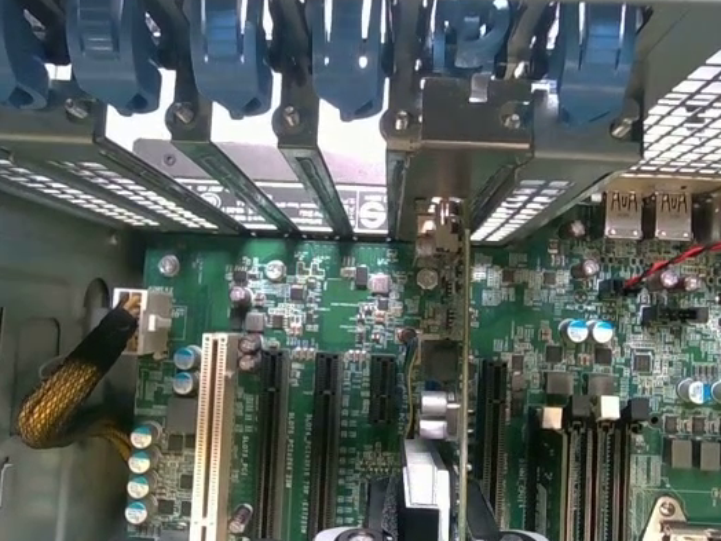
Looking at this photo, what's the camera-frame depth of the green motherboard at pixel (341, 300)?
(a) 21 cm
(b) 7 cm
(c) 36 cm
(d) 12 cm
a
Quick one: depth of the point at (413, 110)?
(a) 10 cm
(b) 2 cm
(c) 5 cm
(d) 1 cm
a
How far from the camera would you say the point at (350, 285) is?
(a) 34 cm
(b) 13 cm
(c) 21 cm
c
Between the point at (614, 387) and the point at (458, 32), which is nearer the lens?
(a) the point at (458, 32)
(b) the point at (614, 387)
a
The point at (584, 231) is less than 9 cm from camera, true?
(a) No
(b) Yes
a
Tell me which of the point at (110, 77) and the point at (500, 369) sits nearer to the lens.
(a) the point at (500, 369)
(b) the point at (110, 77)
b
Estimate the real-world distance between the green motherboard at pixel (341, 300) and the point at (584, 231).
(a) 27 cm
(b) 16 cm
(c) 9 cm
c
